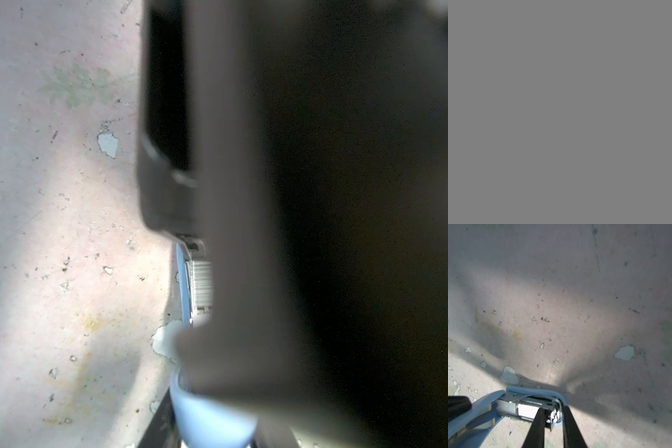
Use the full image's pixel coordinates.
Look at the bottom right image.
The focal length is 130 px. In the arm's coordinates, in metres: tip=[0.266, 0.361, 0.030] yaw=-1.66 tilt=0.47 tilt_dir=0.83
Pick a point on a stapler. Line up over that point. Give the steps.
Stapler: at (486, 401)
Going straight down, the gripper lands at: (552, 409)
Offset right in the picture ≈ -0.045 m
Offset up in the picture ≈ 0.008 m
Picture right, in the arm's axes = (cos(yaw), sin(yaw)) = (cos(-1.66), sin(-1.66)) = (-0.089, -0.996)
Picture up, in the arm's axes = (-sin(yaw), cos(yaw)) = (0.996, -0.089)
Move = offset right × picture right + offset up × picture up = -0.045 × (-0.089, -0.996) + 0.008 × (0.996, -0.089) = (0.012, 0.044) m
Goal = tip + move = (0.266, 0.361) + (0.012, 0.044) = (0.278, 0.405) m
Distance to move = √(0.012² + 0.044²) = 0.046 m
Lined up to begin with (within 0.02 m)? 0.046 ≥ 0.02, so no
